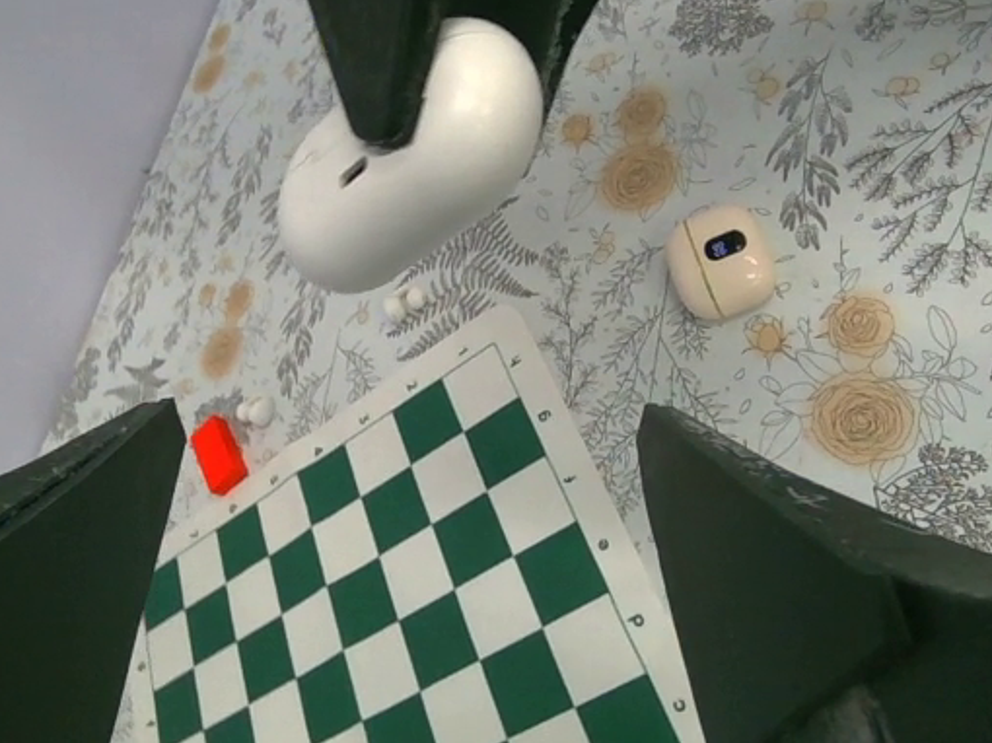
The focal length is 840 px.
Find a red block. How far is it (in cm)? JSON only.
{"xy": [216, 448], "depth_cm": 54.6}
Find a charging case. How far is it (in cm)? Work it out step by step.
Pixel: (376, 205)
Edge pixels: (288, 256), (534, 66)
Span in pixels = √((534 - 288)² + (256 - 66)²) = 311 px
Actual span ≈ 6.0 cm
Depth = focal length · actual span / span in pixels = 840 · 6.0 / 311 = 16.2 cm
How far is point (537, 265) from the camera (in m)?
0.47
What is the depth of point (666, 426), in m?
0.14
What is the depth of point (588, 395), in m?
0.42
